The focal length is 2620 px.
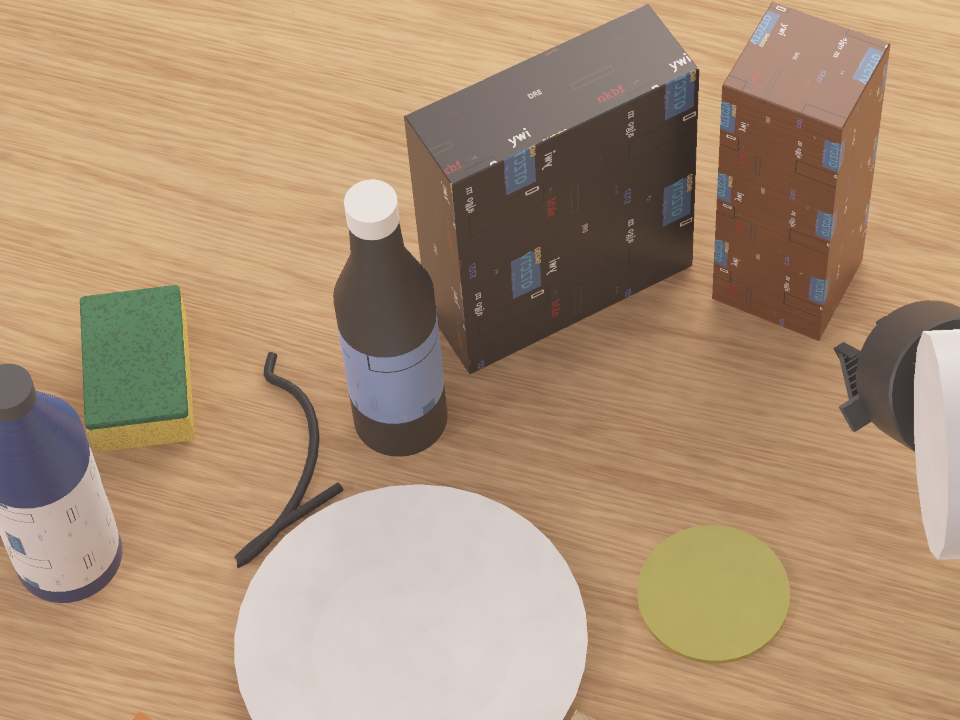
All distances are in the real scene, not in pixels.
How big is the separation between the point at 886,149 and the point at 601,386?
26.8cm

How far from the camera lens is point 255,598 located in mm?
1583

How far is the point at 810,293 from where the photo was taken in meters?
1.64

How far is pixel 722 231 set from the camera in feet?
5.37

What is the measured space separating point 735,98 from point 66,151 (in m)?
0.51

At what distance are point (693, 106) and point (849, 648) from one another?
338mm

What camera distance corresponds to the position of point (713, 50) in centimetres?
181.6

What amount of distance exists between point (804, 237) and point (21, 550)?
1.668 feet

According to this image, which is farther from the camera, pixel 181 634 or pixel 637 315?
pixel 637 315

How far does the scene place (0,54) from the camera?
1.84m

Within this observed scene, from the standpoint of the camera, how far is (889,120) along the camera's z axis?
1.78m

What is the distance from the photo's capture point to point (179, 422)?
164.2cm

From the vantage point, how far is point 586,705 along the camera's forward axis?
155.1 cm

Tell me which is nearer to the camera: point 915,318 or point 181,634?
point 915,318

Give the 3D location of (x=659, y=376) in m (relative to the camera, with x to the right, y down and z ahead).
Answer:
(0.115, 0.011, 1.673)

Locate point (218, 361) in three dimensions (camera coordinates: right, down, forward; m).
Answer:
(-0.169, 0.001, 1.696)

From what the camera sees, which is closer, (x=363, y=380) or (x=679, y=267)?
(x=363, y=380)
